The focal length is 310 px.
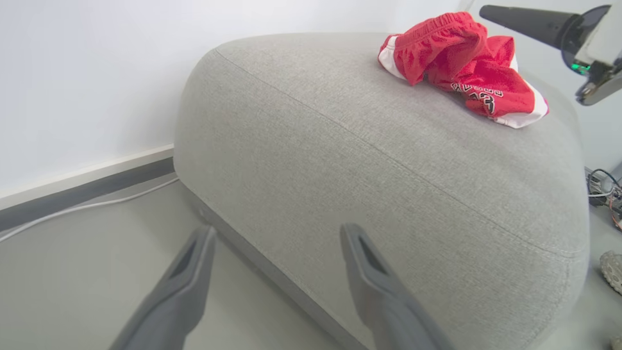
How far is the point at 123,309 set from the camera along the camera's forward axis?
1.368 ft

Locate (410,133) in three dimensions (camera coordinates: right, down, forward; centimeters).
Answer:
(10.5, -4.4, 34.9)

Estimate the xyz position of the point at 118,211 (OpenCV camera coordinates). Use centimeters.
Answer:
(-36.7, 6.7, 56.2)

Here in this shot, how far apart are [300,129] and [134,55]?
13.37 inches

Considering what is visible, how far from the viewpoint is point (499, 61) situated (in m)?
0.415

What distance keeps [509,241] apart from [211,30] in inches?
22.80

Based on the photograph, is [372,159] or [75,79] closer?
[372,159]

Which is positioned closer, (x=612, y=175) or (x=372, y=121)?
(x=372, y=121)

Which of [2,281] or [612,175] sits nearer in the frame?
[2,281]

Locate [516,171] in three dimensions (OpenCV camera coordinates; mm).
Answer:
(212, -3, 337)

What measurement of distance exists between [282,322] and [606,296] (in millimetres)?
892

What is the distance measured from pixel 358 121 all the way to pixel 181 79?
410 mm

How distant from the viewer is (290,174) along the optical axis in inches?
14.72

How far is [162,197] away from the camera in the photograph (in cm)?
63.1

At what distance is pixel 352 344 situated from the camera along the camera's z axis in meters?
0.397

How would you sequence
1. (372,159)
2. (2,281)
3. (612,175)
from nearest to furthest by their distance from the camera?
(372,159) < (2,281) < (612,175)

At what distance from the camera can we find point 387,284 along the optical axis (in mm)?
77

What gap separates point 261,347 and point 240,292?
0.330 ft

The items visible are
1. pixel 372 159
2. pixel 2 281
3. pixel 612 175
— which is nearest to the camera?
pixel 372 159

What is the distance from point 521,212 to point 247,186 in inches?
12.05

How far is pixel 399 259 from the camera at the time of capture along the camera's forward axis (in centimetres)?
31.9

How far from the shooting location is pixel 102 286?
0.435 m

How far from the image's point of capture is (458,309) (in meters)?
0.299
